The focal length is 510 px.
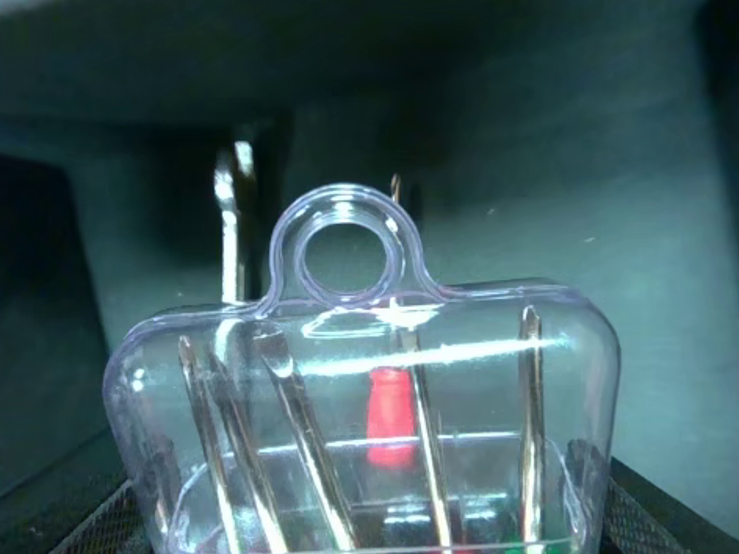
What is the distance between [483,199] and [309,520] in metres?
0.094

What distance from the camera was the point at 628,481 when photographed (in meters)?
0.074

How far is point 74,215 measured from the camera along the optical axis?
0.144 metres

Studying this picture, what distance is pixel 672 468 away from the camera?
13.5 cm

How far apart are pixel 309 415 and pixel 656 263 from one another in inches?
4.29

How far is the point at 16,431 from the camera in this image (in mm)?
111

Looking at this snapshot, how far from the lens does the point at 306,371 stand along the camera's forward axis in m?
0.065

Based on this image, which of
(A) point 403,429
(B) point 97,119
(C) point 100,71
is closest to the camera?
(A) point 403,429

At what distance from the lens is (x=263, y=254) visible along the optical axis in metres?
0.142

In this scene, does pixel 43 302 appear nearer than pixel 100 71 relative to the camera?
No

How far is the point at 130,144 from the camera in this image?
13.9 centimetres

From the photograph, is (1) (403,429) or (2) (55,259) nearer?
(1) (403,429)

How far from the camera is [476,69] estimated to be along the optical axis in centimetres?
13.2

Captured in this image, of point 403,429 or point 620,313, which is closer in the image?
point 403,429

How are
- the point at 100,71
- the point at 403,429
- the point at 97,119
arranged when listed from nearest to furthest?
1. the point at 403,429
2. the point at 100,71
3. the point at 97,119

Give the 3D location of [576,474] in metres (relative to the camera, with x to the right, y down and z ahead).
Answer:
(0.028, 0.027, 0.068)

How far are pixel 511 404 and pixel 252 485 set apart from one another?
36 millimetres

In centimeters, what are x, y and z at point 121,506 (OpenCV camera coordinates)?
(-3.4, 3.2, 7.0)

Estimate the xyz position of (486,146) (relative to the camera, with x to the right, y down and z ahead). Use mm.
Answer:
(31, -35, 134)

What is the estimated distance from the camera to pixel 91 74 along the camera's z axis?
0.094 m

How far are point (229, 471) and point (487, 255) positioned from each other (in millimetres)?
91

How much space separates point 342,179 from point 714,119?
0.096m

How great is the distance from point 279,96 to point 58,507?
9.8cm
